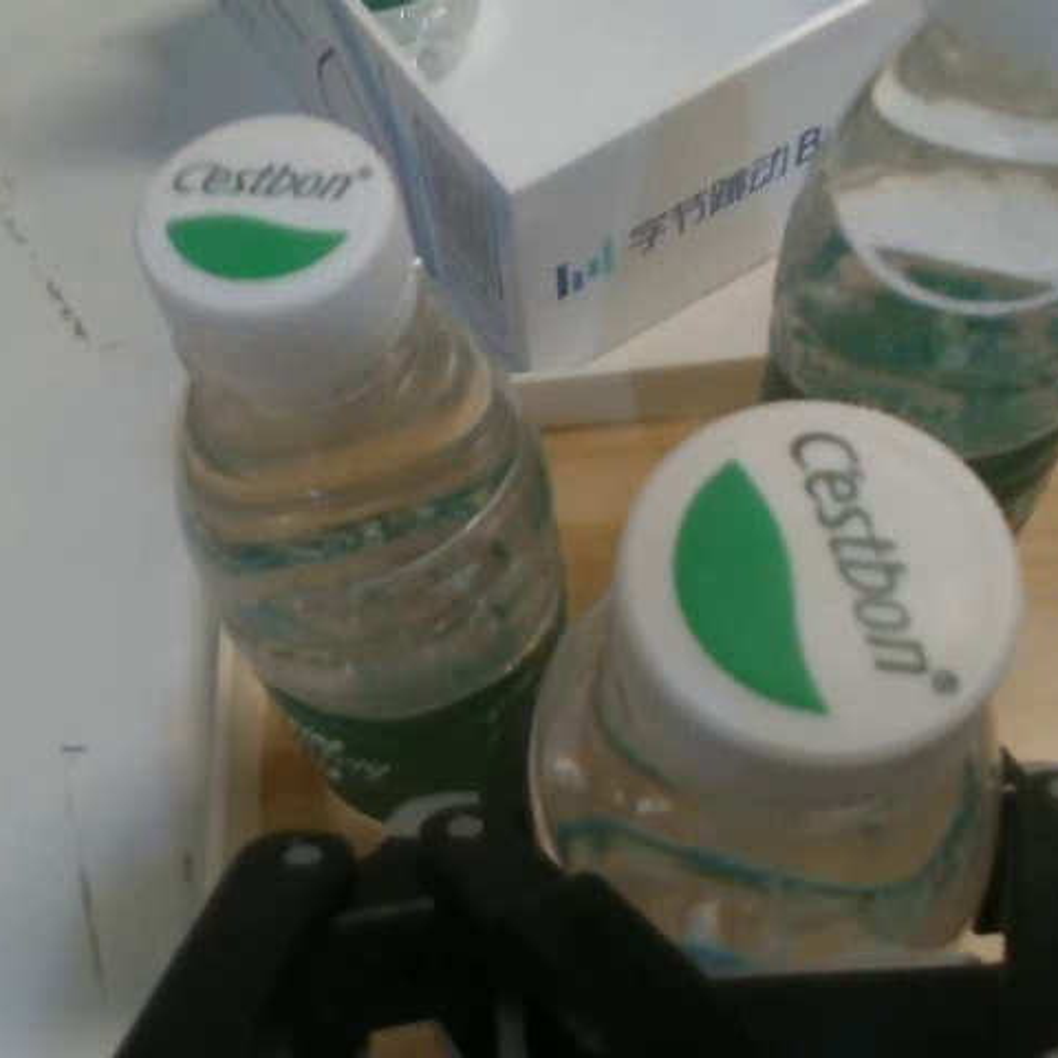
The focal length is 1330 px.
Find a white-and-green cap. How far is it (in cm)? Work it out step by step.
Pixel: (274, 232)
Edge pixels: (235, 123), (327, 399)
Size in pixels = √((327 − 235)² + (399 − 123)²) = 291 px
True size ≈ 3.6 cm
Depth = focal length × true size ÷ size in pixels = 1330 × 3.6 ÷ 291 = 16.5 cm
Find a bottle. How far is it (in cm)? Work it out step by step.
Pixel: (366, 490)
Edge pixels: (189, 546), (497, 374)
Size in pixels = √((497 − 189)² + (546 − 374)²) = 353 px
True size ≈ 5.3 cm
Depth = focal length × true size ÷ size in pixels = 1330 × 5.3 ÷ 353 = 20.0 cm
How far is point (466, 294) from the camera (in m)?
0.376
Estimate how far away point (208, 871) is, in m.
0.308
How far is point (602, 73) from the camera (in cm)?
43.0
